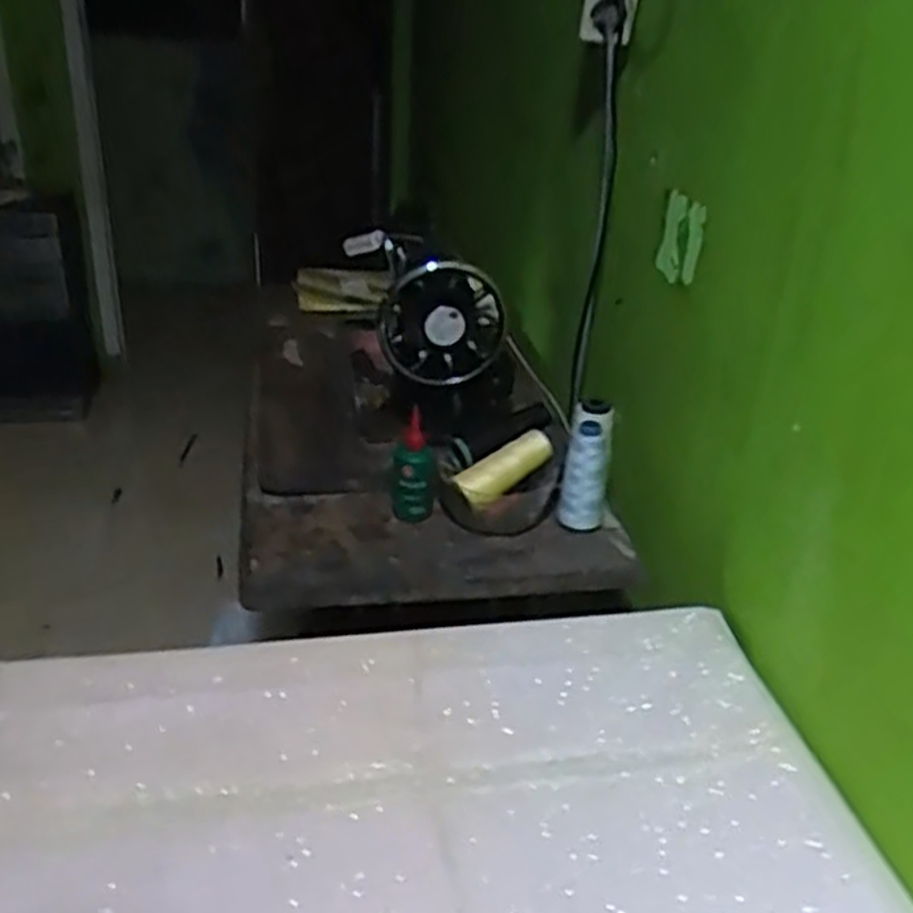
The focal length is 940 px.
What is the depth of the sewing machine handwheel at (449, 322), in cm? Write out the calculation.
Edge pixels: (378, 322), (505, 322)
Physical size ≈ 13.8 cm
Size in pixels = 505 - 378 = 127 px
Distance = focal length * physical size / size in pixels = 940 * 13.8 / 127 = 102.1 cm
